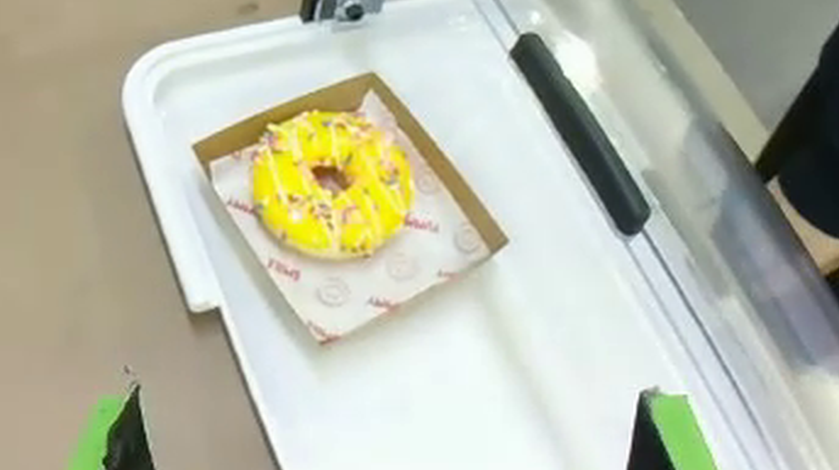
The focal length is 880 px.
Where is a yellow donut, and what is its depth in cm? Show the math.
Pixel: (325, 149)
Edges: (254, 185), (410, 185)
Size in the image = 410 - 254 = 156 px
Physical size ~ 9.0 cm
Distance = focal length * physical size / size in the image = 880 * 9.0 / 156 = 50.8 cm
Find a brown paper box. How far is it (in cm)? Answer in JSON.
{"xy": [340, 96], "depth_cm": 54.0}
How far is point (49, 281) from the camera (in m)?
0.47
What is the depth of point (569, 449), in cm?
45.8
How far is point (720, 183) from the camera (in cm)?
35.9
